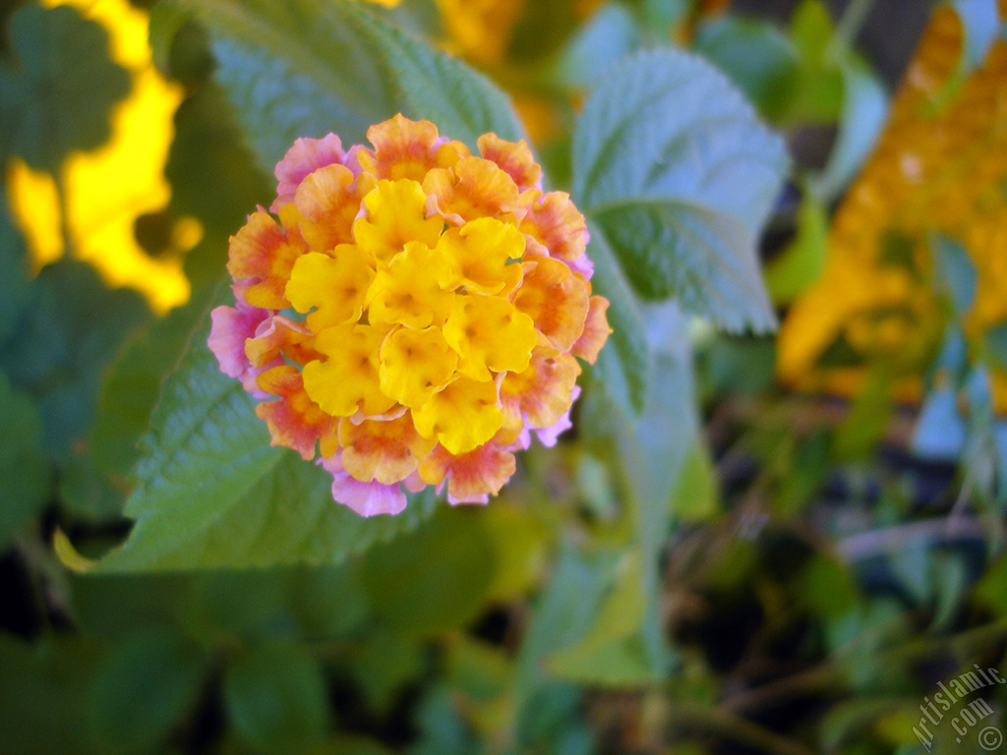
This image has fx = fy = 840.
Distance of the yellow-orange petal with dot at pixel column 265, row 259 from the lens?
~6.7 centimetres.
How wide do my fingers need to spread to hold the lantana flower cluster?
~3.1 centimetres.
